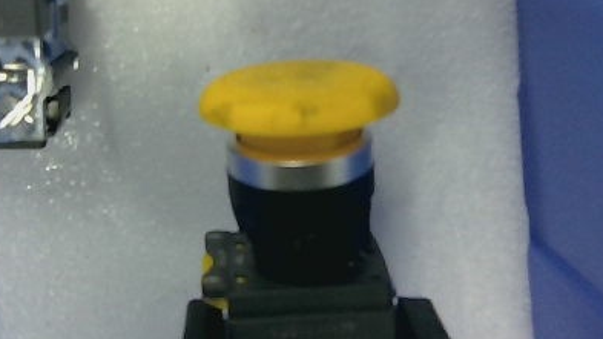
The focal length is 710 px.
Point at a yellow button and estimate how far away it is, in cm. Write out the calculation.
Location: (276, 98)
Opposite edges: (201, 98), (398, 98)
Size in the image = 398 - 201 = 197 px
Physical size: about 4.1 cm
Depth = focal length * physical size / size in the image = 710 * 4.1 / 197 = 14.8 cm
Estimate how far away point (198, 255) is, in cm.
20.0
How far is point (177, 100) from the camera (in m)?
0.192
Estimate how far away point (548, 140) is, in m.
0.184
